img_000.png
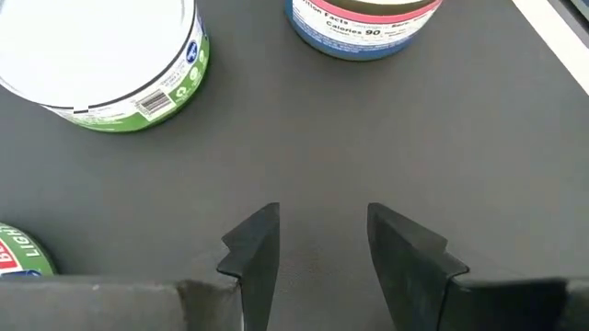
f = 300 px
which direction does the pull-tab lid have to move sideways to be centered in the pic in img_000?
Right.
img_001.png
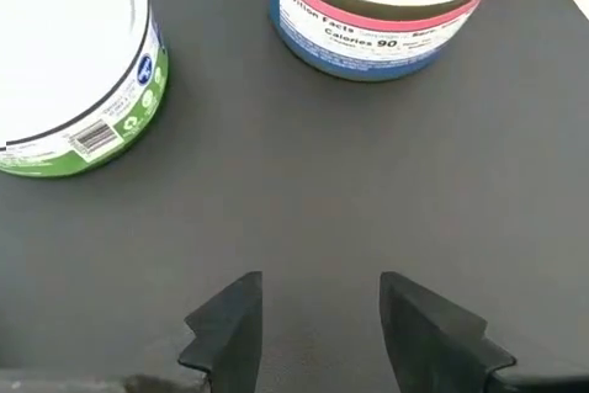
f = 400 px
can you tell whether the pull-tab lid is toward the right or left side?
Left.
